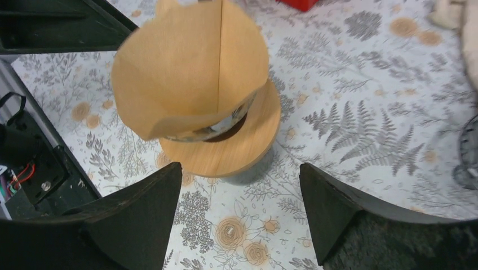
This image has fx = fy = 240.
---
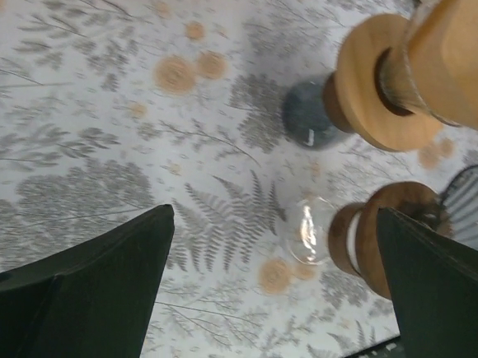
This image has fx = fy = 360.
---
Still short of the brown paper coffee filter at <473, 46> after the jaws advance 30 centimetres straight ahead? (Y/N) N
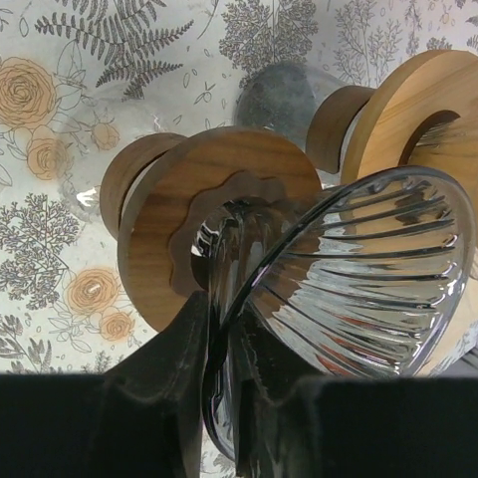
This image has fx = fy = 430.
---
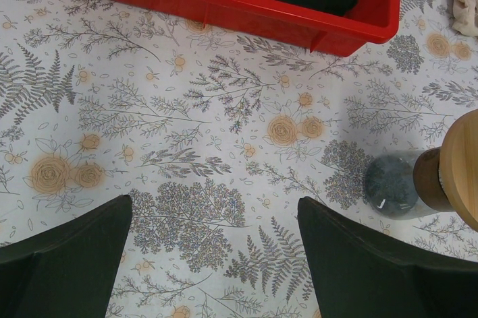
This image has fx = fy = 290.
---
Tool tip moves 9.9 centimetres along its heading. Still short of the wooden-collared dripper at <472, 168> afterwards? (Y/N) N
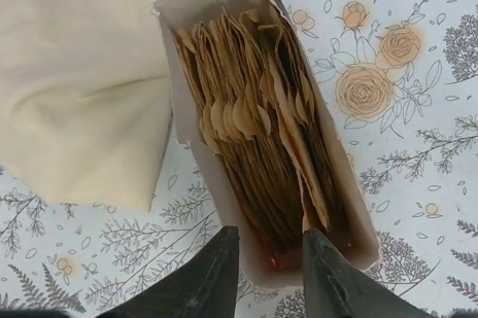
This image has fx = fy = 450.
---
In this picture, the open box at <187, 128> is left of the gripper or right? left
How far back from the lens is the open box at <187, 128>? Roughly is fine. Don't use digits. nineteen centimetres
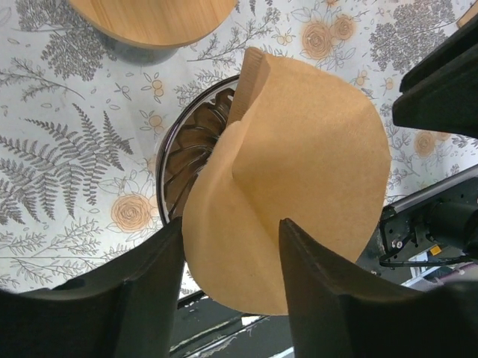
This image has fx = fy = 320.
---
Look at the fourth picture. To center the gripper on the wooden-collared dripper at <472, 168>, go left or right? right
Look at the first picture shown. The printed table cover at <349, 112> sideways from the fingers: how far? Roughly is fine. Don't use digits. right: sixteen centimetres
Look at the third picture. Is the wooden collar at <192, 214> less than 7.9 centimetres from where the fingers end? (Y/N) Y
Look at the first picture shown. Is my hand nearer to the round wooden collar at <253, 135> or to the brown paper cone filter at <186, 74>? the round wooden collar
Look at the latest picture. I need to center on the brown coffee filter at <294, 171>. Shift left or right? right
